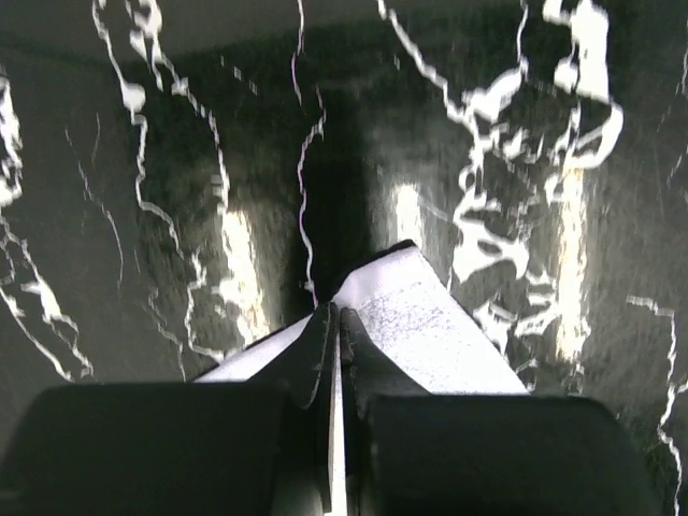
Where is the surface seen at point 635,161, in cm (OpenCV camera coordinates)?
(9.7, -3.4, 13.9)

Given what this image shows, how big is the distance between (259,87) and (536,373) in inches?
5.74

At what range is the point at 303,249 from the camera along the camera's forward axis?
0.14 metres

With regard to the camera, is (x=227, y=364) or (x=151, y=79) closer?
(x=151, y=79)

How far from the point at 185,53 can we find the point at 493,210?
0.360 ft

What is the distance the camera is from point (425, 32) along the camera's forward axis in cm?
12.5

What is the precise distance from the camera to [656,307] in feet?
0.52

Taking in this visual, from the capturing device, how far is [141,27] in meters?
0.12

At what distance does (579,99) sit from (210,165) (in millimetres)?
120

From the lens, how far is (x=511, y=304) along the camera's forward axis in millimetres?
154

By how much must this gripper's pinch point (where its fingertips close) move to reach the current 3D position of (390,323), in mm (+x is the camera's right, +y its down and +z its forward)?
(18, 2, -1)

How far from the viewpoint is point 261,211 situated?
14.0cm

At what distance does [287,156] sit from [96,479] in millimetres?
117

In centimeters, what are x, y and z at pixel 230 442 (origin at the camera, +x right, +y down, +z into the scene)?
(-0.9, 1.3, 3.1)

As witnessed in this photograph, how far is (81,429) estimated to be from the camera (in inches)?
1.23

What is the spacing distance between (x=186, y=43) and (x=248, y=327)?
0.10 m

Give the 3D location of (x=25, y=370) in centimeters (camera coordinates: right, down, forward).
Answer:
(-12.1, 4.1, 15.6)

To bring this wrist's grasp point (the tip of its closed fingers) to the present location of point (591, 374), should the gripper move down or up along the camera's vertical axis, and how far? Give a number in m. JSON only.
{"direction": "down", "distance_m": 0.026}

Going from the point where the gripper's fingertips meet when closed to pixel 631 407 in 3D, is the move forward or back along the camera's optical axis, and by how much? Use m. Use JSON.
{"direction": "forward", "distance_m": 0.022}

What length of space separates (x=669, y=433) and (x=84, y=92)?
25.6cm

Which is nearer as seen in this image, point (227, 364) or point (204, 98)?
point (204, 98)

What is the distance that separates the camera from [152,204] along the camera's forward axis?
13.8cm

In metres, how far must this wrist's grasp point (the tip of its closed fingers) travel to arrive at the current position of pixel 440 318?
0.04

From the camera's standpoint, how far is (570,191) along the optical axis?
142 mm
